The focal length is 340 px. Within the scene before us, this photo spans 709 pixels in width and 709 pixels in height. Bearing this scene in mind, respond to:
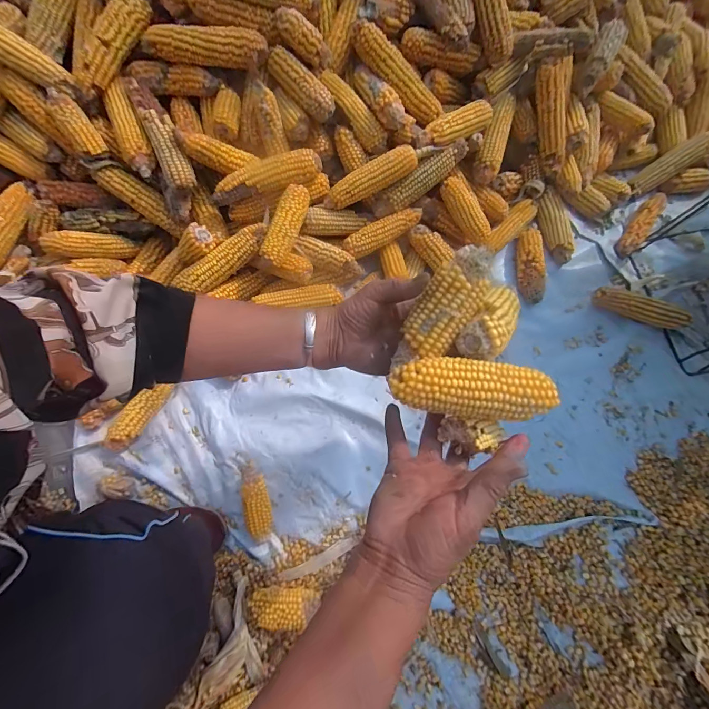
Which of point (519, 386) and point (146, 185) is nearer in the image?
point (519, 386)

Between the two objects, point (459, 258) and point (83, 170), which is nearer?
point (459, 258)

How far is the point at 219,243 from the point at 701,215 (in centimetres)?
102.5

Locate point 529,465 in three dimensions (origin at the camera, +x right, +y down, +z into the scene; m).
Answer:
(0.309, 0.197, 0.600)

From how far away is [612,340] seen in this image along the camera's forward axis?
66.1cm

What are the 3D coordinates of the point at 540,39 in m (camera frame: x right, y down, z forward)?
(0.339, -0.575, 0.620)

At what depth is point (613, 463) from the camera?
57.6 centimetres

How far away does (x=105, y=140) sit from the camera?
580 millimetres

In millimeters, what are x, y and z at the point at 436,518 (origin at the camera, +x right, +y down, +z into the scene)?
(57, 113, 234)

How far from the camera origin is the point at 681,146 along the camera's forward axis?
0.742 m

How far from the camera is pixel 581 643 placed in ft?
1.677

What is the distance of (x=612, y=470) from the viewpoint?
57.2cm

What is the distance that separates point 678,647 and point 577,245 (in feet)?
2.236

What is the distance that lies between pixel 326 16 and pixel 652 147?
77.9 cm

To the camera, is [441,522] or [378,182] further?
[378,182]

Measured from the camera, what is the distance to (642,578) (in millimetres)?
509

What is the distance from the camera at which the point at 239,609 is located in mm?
525

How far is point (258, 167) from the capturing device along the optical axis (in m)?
0.569

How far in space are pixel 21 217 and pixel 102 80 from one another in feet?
0.880

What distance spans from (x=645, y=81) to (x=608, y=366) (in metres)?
0.634

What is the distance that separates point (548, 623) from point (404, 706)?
254 millimetres

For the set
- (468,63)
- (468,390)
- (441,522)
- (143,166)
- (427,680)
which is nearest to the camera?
(441,522)

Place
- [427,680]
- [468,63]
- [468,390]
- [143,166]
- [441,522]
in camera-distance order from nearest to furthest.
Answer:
[441,522]
[468,390]
[427,680]
[143,166]
[468,63]
